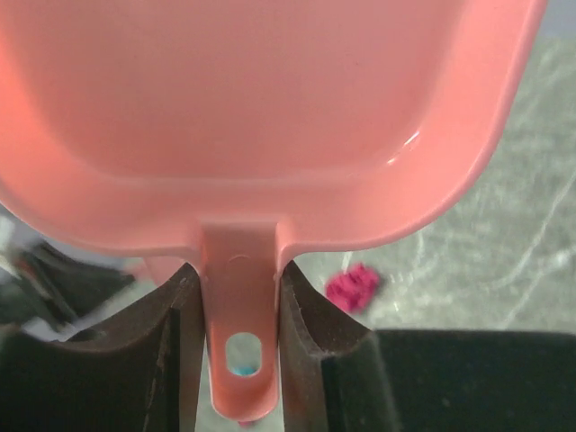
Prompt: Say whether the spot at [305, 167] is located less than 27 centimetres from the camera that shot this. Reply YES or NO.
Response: YES

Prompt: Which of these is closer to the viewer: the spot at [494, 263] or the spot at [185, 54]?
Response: The spot at [185, 54]

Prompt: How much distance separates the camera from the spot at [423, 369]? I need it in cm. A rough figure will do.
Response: 3 centimetres

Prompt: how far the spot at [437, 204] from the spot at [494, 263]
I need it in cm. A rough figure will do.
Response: 40 centimetres

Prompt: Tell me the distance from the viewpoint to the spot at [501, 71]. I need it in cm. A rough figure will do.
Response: 10 centimetres

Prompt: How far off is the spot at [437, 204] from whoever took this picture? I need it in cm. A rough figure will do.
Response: 11 centimetres

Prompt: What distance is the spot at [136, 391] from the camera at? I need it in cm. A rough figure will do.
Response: 6 centimetres

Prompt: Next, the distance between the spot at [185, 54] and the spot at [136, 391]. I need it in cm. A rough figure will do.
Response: 9 centimetres

